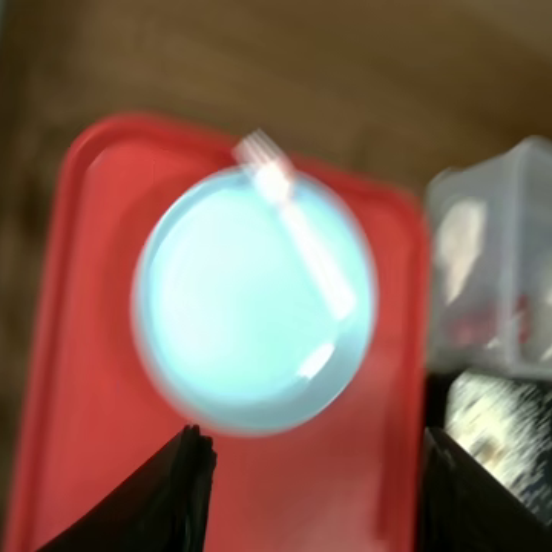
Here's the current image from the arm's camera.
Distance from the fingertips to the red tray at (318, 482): 12.5 in.
